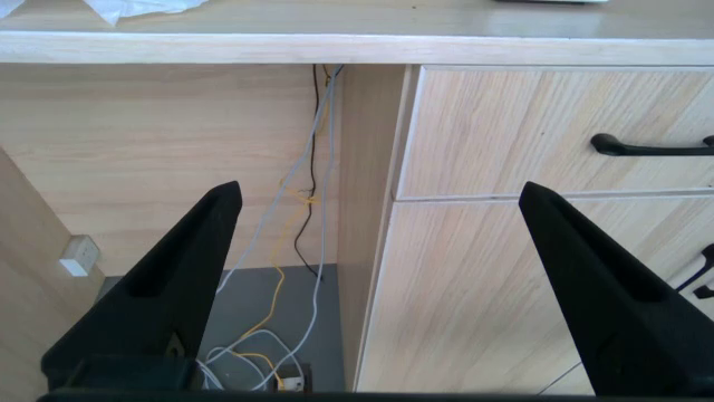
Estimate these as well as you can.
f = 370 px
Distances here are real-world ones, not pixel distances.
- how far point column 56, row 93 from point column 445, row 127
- About 0.764 m.
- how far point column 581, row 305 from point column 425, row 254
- About 0.344 m.
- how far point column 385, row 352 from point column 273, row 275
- About 0.597 m.
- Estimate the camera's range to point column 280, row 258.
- About 1.134 m.
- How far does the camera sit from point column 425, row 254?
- About 0.441 m.
